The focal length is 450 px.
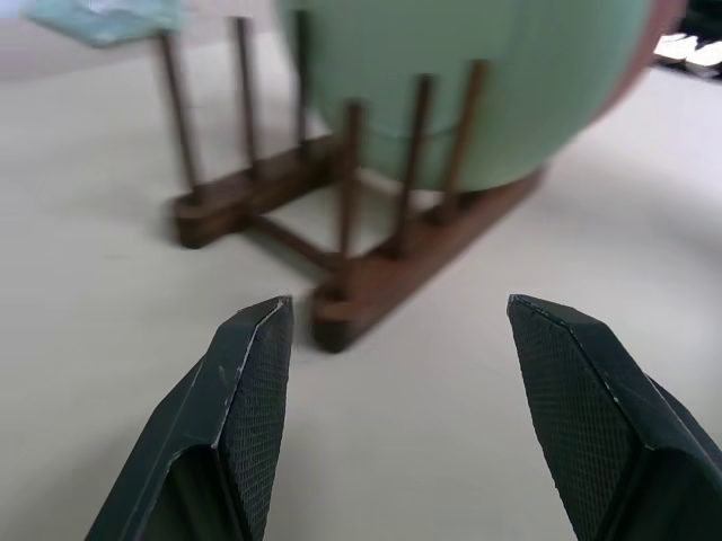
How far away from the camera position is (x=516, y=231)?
0.27 m

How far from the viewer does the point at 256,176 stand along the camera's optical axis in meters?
0.25

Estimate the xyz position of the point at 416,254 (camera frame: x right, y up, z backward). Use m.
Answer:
(0.026, 0.008, -0.206)

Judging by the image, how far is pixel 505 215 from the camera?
0.924 feet

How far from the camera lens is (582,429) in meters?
0.07

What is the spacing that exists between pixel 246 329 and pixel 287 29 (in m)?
0.19

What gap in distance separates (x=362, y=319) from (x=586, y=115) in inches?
5.06

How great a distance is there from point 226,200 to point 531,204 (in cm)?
19.5

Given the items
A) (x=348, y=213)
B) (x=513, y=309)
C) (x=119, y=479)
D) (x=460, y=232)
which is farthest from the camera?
(x=460, y=232)

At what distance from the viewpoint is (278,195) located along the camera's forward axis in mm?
255

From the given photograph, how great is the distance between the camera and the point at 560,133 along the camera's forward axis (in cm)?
19.4

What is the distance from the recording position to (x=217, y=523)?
6.3cm

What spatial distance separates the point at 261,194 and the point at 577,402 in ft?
0.66

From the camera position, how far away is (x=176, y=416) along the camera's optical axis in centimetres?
6.3

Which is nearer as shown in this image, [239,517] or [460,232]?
[239,517]

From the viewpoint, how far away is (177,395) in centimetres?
6.6

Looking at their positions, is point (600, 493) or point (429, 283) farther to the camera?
point (429, 283)

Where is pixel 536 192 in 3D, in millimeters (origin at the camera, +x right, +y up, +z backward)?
(121, 56, -307)

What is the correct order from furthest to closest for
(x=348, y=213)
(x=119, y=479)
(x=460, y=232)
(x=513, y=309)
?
1. (x=460, y=232)
2. (x=348, y=213)
3. (x=513, y=309)
4. (x=119, y=479)

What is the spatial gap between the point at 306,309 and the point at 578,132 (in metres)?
0.15

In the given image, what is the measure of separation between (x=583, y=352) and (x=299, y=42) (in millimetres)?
197

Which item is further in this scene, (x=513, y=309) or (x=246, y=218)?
(x=246, y=218)

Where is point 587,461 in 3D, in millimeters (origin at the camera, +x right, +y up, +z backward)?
(36, -30, -70)
